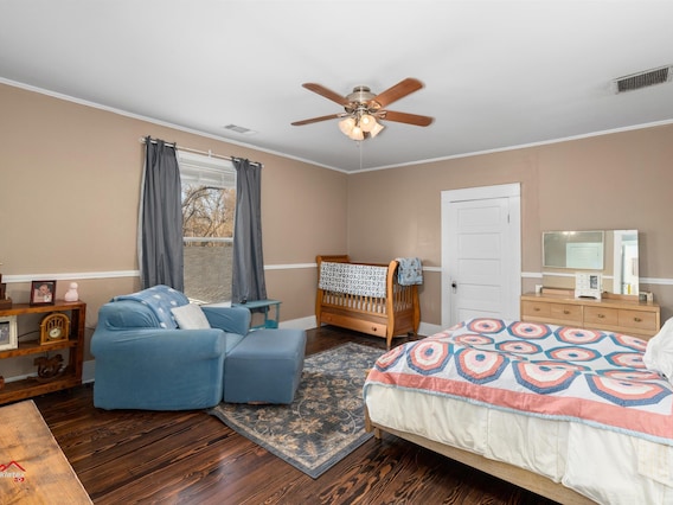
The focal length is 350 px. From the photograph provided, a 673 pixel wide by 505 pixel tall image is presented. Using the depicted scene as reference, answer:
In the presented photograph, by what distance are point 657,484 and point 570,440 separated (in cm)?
29

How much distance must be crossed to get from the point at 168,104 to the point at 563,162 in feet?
13.8

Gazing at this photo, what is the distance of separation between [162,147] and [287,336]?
7.74 feet

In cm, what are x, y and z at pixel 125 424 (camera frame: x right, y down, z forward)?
(-148, 121, 245)

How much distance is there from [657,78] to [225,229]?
429 cm

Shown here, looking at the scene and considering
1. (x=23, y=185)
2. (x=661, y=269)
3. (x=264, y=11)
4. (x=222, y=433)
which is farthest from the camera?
(x=661, y=269)

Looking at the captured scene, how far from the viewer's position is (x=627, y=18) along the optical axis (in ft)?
6.22

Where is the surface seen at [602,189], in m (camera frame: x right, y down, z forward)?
(2.88, -0.69, 3.71)

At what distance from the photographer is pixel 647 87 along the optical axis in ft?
8.84

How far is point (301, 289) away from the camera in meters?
5.16

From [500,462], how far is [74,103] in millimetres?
4190

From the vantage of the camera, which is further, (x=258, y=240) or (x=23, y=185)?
(x=258, y=240)

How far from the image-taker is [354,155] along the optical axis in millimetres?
4875

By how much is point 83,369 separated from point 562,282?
196 inches

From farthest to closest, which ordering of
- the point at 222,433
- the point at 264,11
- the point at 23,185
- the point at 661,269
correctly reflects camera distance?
the point at 661,269 > the point at 23,185 > the point at 222,433 > the point at 264,11

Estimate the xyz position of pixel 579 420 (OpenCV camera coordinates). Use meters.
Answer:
(1.05, 0.72, 1.48)

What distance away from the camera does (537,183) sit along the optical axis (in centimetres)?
411

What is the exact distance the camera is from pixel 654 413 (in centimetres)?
136

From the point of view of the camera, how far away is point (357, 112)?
259cm

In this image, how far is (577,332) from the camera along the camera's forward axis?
95.5 inches

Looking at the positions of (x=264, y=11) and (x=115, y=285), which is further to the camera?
(x=115, y=285)

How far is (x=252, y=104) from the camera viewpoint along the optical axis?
3.16 m

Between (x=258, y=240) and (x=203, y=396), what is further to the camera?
(x=258, y=240)
